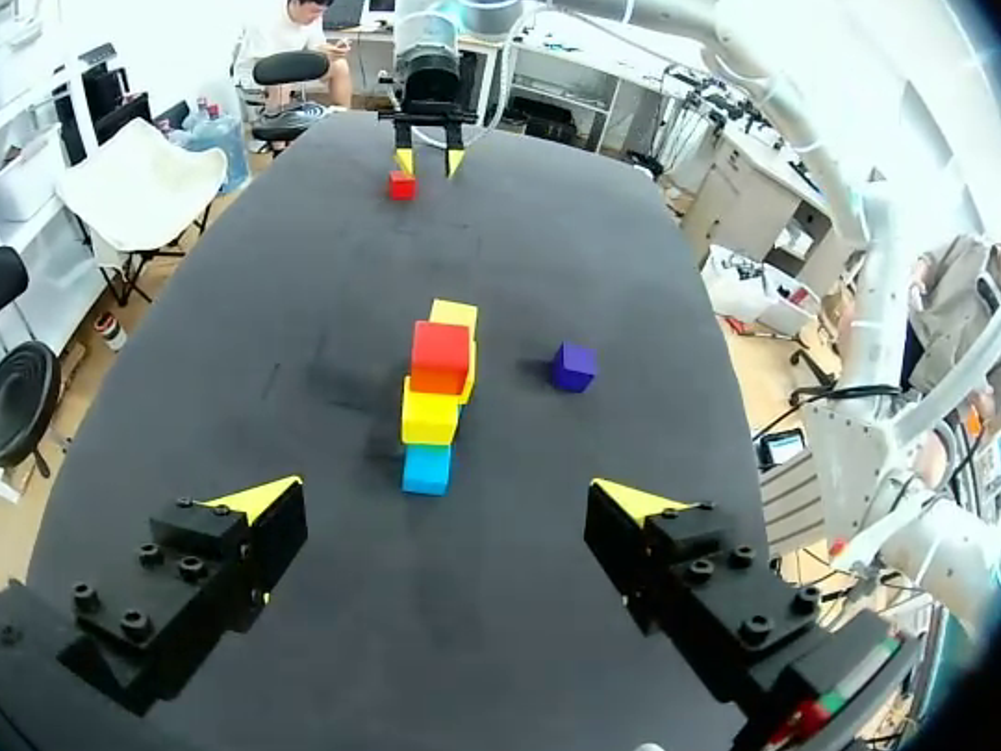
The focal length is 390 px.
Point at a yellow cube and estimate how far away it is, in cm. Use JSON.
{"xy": [429, 412], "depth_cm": 21.6}
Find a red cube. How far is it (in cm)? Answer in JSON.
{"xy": [440, 353], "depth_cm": 20.8}
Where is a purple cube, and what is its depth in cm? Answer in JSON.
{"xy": [571, 371], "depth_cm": 32.4}
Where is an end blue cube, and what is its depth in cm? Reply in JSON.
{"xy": [429, 462], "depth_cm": 25.7}
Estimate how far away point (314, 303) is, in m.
0.37
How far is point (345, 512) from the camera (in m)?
0.26
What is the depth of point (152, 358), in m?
0.30
